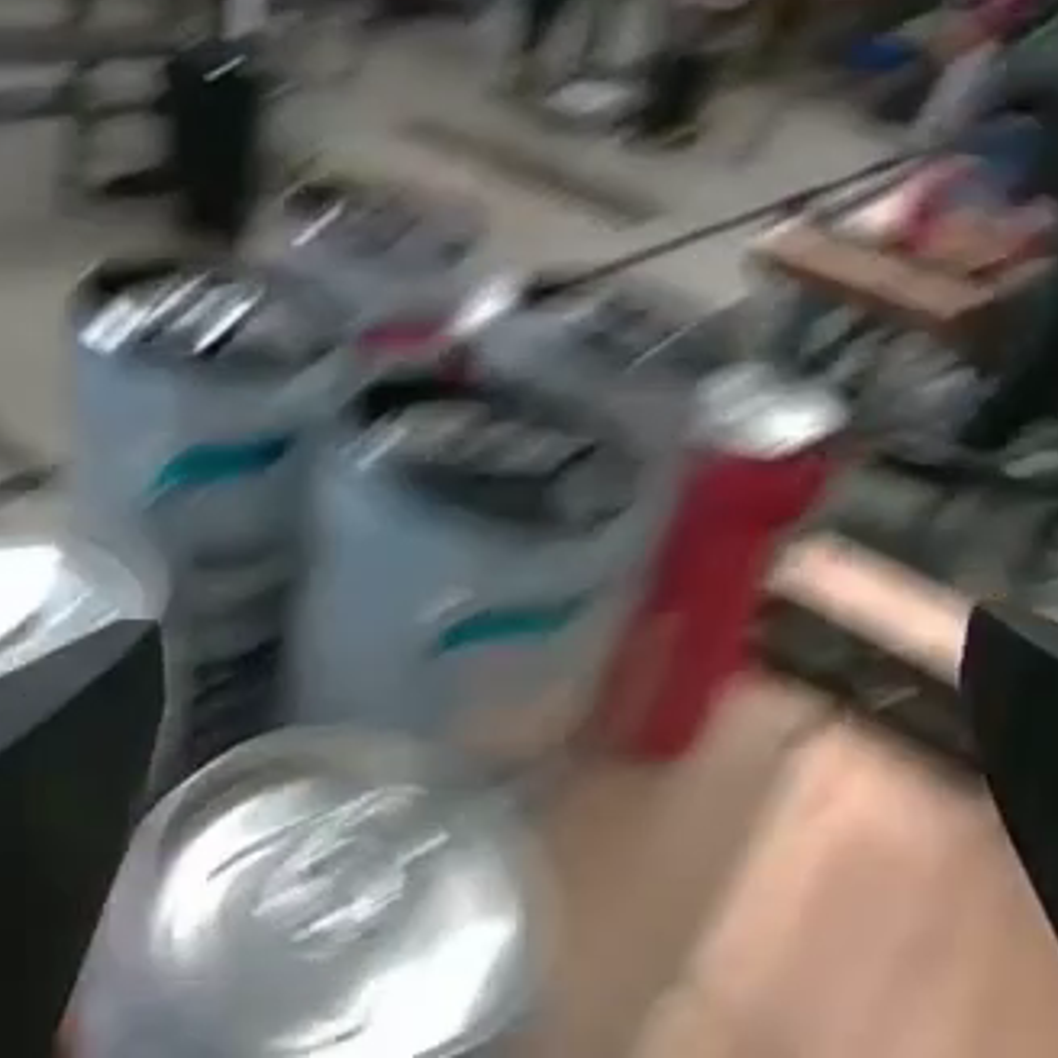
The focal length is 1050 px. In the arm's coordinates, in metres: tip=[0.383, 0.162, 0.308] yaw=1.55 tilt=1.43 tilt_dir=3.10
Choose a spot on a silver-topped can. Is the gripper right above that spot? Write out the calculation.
Silver-topped can: at (327, 895)
Where the gripper would land: (440, 1004)
Error right in the image ≈ -0.017 m
Error up in the image ≈ 0.012 m
Image right, in the arm's axes = (cos(yaw), sin(yaw)) = (cos(1.55), sin(1.55)) = (0.021, 1.000)
Image up, in the arm's axes = (-sin(yaw), cos(yaw)) = (-1.000, 0.021)
Move = error right · image right + error up · image up = -0.017 · (0.021, 1.000) + 0.012 · (-1.000, 0.021) = (-0.012, -0.017) m
Target = tip + move = (0.383, 0.162) + (-0.012, -0.017) = (0.371, 0.145) m
Length of the move = √((-0.012)² + (-0.017)²) = 0.021 m
Lined up (within 0.02 m)? 0.021 ≥ 0.02, so no
